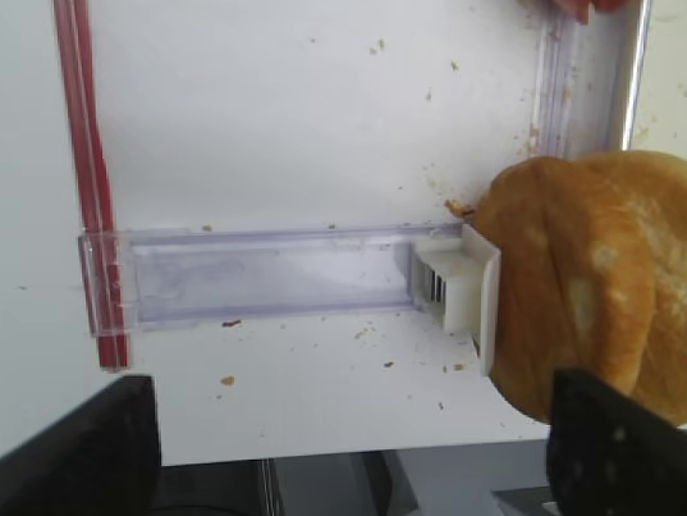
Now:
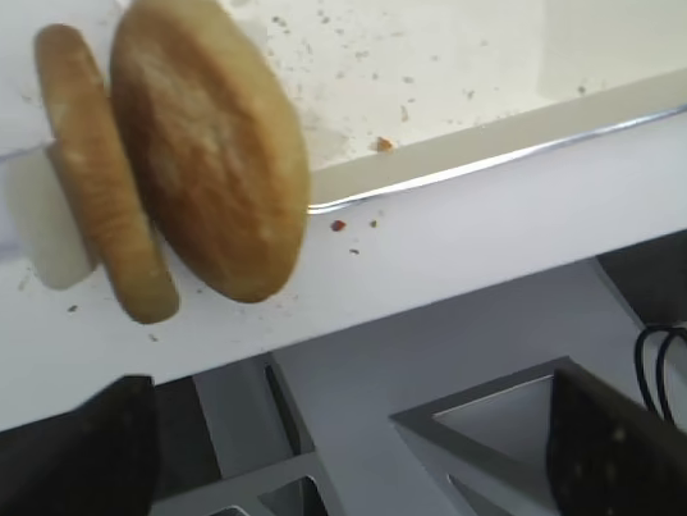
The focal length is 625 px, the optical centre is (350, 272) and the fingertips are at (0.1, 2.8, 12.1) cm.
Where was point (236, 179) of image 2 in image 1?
out of view
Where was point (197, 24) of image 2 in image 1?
out of view
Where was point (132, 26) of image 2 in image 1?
[619, 176]
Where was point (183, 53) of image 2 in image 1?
out of view
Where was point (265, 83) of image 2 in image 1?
out of view
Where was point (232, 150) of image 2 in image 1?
out of view
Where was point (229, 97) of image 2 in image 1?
out of view
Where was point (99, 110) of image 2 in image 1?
[649, 264]
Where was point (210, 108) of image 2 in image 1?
out of view
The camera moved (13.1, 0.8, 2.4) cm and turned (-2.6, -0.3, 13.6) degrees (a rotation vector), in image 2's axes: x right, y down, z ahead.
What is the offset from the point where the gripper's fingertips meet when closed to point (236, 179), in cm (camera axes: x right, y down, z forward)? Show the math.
Match in image 1: out of view, so can't triangulate
Depth by eye ~ 15.7 cm
Right of the camera = (x - centre x) * depth / focal length = (236 - 350) * 15.7 / 625 = -2.9 cm
Down from the camera = (y - centre y) * depth / focal length = (179 - 272) * 15.7 / 625 = -2.3 cm
Offset = (right, down, depth) - fingertips = (-2.9, -2.3, 15.7) - (0.1, 2.8, 12.1) = (-3.0, -5.1, 3.6) cm
Would closing now pinch that exact spot? no
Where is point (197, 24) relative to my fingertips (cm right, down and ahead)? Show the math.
Match in image 1: out of view, so can't triangulate
Depth by eye ~ 14.9 cm
Right of the camera = (x - centre x) * depth / focal length = (197 - 350) * 14.9 / 625 = -3.6 cm
Down from the camera = (y - centre y) * depth / focal length = (24 - 272) * 14.9 / 625 = -5.9 cm
Offset = (right, down, depth) - fingertips = (-3.6, -5.9, 14.9) - (0.1, 2.8, 12.1) = (-3.7, -8.7, 2.8) cm
Would closing now pinch that exact spot? no
